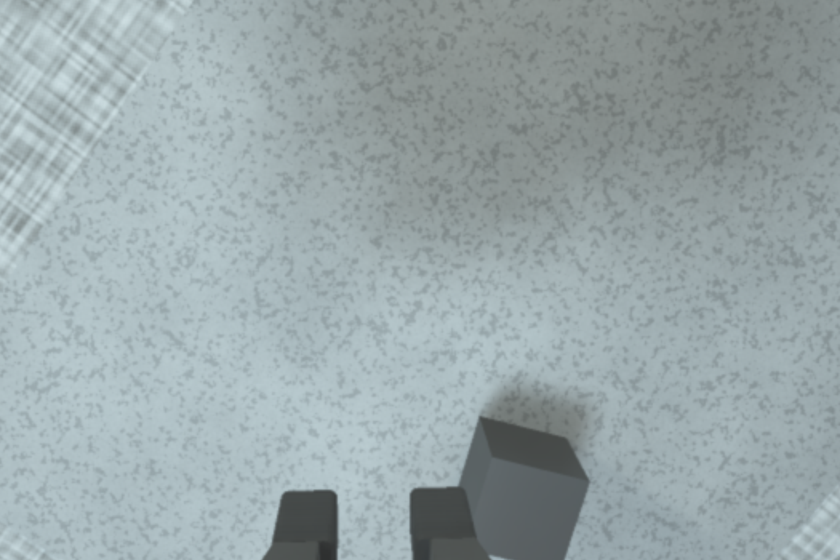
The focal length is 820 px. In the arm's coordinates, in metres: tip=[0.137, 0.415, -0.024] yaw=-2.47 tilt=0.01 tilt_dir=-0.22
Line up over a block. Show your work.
Block: at (524, 493)
Going straight down, the gripper lands at: (374, 368)
Offset right in the picture ≈ 0.035 m
Offset up in the picture ≈ -0.022 m
Picture right, in the arm's axes = (cos(yaw), sin(yaw)) = (cos(-2.47), sin(-2.47)) = (-0.783, -0.622)
Picture up, in the arm's axes = (-sin(yaw), cos(yaw)) = (0.622, -0.783)
Move = offset right · picture right + offset up · picture up = 0.035 · (-0.783, -0.622) + (-0.022) · (0.622, -0.783) = (-0.041, -0.005) m
New position = tip + move = (0.137, 0.415) + (-0.041, -0.005) = (0.096, 0.410) m
Distance to move = √((-0.041)² + (-0.005)²) = 0.041 m
Already lined up (within 0.02 m)? 0.041 ≥ 0.02, so no
